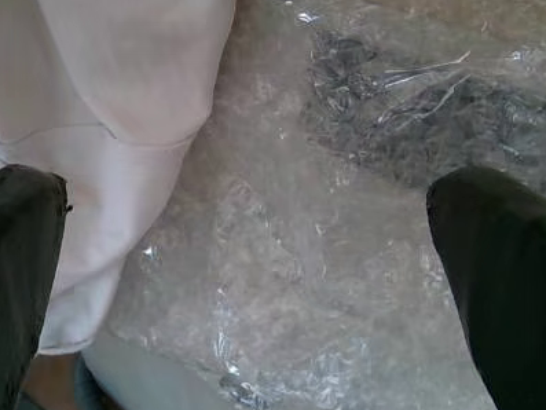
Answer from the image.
Could you estimate how far the point at (157, 174) is from the camera?
a: 196 millimeters b: 117 millimeters

a

Could you estimate how far the point at (278, 229) is from the camera?
a: 98 millimeters b: 49 millimeters c: 394 millimeters d: 197 millimeters

d

Could you estimate how far the point at (19, 190) is from the camera?
a: 39 millimeters b: 82 millimeters

b

Could you estimate how far the point at (62, 161) is from the camera?
a: 206 millimeters b: 118 millimeters

a

Could you estimate how far the point at (495, 339) is from the camera?
a: 31 millimeters b: 86 millimeters c: 52 millimeters

b

